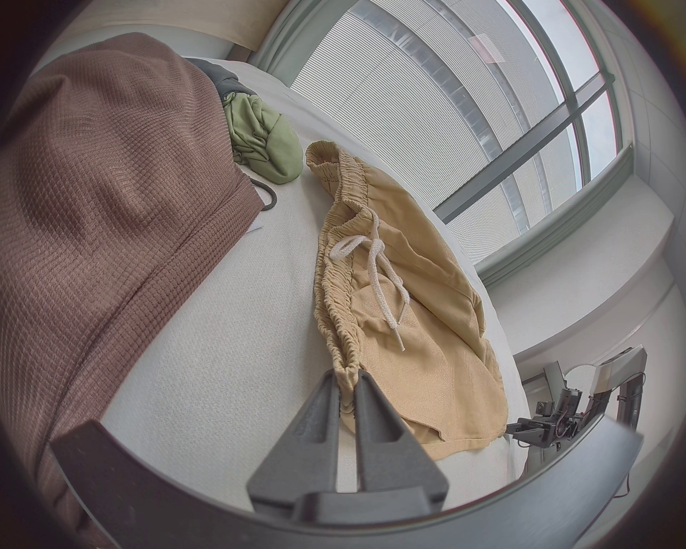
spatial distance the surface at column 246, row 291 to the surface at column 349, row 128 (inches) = 47.5
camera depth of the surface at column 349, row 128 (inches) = 36.4
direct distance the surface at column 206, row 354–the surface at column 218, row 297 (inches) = 1.2
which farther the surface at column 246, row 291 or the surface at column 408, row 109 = surface at column 408, row 109
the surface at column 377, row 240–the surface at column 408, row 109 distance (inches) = 47.8
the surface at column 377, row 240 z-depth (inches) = 6.0
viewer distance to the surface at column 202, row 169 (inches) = 3.2
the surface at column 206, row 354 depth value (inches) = 2.8
